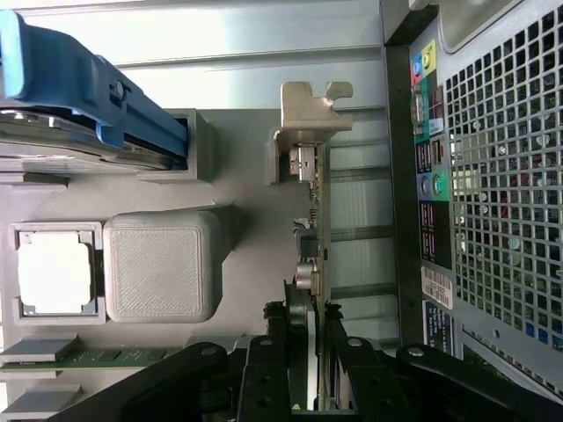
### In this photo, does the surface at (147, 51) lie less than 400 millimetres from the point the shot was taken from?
Yes.

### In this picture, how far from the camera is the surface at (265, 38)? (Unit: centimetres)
22.6 centimetres.

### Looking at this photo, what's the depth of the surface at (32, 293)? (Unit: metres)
0.212 metres.

